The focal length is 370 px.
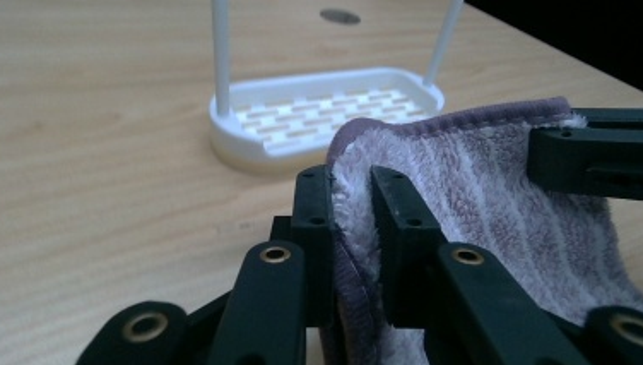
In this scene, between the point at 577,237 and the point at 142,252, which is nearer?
the point at 577,237

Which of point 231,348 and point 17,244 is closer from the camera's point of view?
point 231,348

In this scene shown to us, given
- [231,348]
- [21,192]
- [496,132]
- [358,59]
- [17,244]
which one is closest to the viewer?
[231,348]

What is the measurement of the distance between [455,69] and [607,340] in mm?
364

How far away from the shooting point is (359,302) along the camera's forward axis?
0.08 metres

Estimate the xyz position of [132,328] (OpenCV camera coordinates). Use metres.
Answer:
(-0.028, 0.022, 0.054)

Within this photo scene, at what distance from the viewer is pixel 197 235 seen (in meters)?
0.18

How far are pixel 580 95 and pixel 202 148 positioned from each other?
0.38 metres

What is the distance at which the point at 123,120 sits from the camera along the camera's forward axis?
234mm

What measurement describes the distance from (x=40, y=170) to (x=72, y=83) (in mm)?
93

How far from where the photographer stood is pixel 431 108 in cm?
26.7

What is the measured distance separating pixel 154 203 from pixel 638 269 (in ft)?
0.87

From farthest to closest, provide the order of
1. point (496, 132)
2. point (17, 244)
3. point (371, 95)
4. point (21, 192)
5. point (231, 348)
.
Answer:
point (371, 95) > point (21, 192) > point (17, 244) > point (496, 132) > point (231, 348)

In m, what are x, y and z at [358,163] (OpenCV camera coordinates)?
(0.010, -0.005, 0.101)

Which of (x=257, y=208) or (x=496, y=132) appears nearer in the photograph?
(x=496, y=132)

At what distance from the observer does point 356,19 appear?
0.44 metres

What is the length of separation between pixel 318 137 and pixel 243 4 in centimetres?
28.0

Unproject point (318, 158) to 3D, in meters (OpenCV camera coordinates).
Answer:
(-0.002, -0.015, 0.227)

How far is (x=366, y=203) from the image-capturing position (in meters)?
0.09

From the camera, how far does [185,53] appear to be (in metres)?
0.31

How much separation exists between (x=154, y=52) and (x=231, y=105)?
0.13 m

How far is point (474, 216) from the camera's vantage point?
0.422ft

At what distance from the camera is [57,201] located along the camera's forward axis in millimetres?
180
